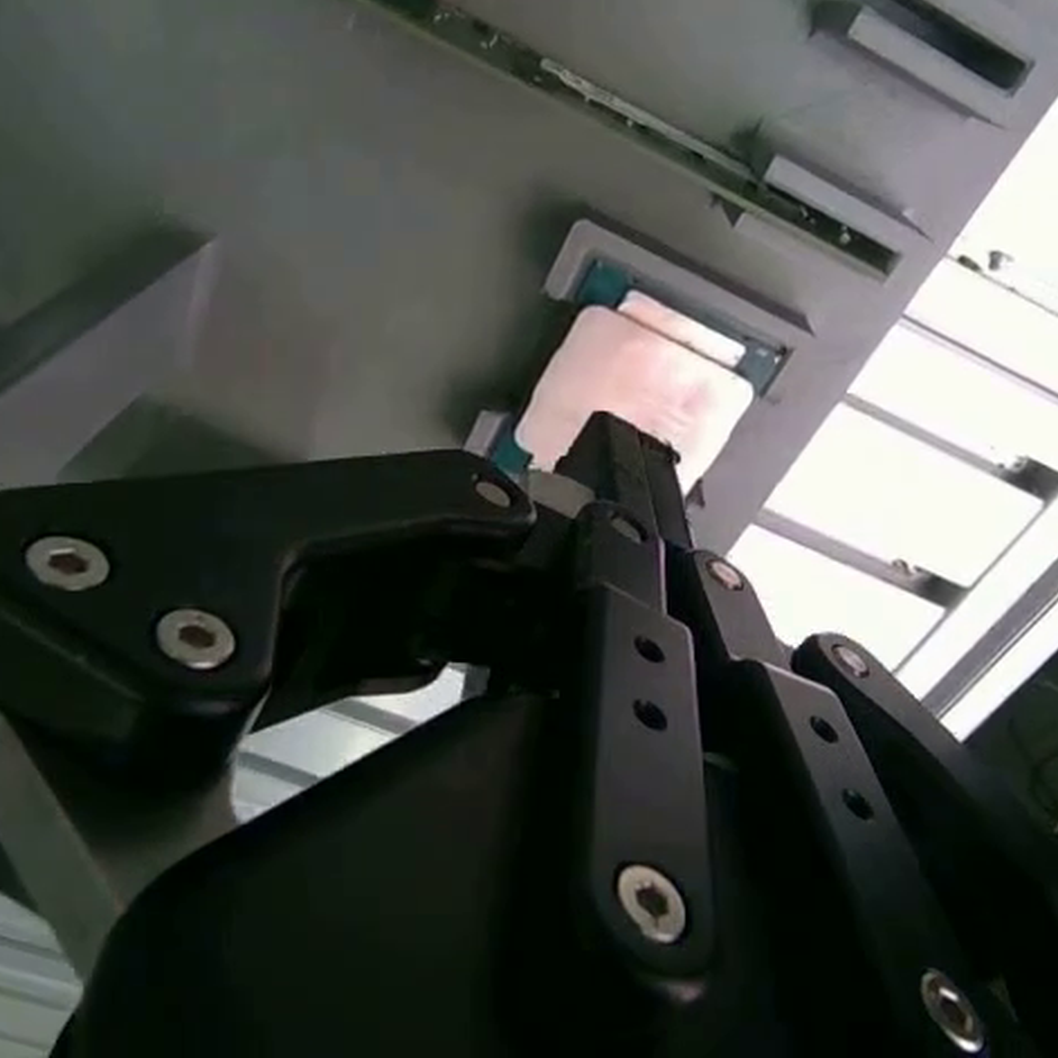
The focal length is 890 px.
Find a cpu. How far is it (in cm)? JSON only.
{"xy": [616, 382], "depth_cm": 19.2}
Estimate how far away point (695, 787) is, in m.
0.076
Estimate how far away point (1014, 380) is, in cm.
21.1
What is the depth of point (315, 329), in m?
0.205
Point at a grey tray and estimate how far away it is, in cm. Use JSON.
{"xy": [293, 205], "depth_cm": 19.0}
